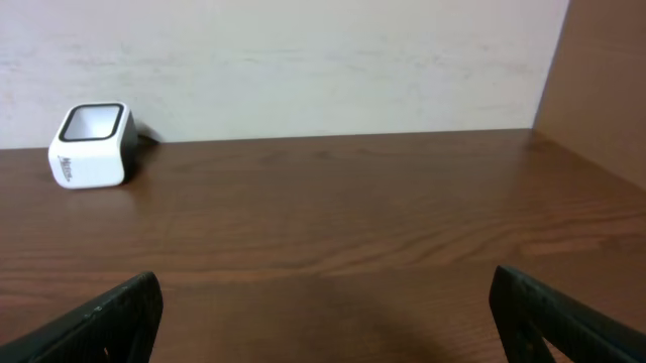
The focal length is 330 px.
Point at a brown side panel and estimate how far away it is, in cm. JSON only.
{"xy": [601, 81], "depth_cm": 50.8}
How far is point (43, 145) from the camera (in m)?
0.548
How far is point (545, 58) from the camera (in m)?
0.576
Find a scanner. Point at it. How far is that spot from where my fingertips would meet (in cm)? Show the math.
Where the fingertips would meet: pixel (319, 300), depth ≈ 9.5 cm
Scanner: pixel (92, 146), depth ≈ 41.5 cm
Ahead = object depth - fingertip depth = 41.5 - 9.5 = 32.0 cm
Right of the fingertips ≈ -29.1 cm
Down from the fingertips ≈ -7.8 cm
Total distance = sqrt(ahead^2 + right^2 + down^2) = sqrt(32.0^2 + (-29.1)^2 + (-7.8)^2) = 44.0 cm
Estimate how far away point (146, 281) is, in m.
0.088
